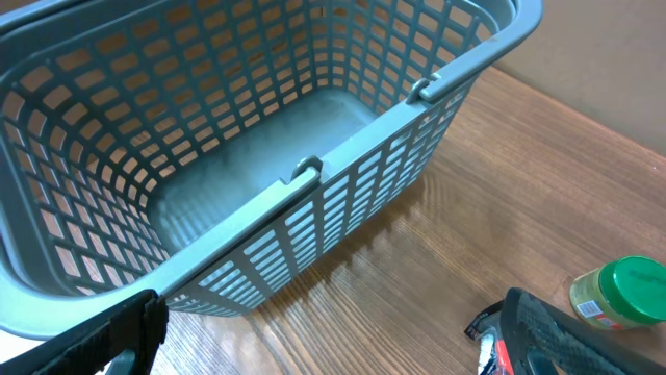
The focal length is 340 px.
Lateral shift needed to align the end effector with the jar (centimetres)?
right by 29.4 cm

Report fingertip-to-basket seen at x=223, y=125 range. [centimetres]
44.0 cm

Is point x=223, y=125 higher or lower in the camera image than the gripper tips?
higher

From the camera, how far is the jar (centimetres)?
34.3 cm

